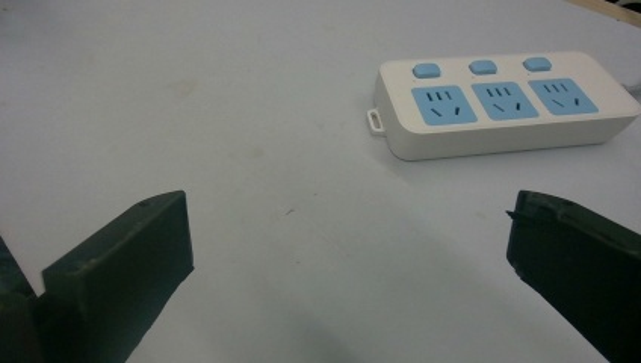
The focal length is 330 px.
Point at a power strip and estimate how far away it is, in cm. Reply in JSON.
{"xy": [495, 103], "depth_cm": 21.1}
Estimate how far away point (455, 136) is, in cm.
20.1
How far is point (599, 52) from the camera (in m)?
0.30
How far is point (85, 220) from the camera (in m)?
0.18
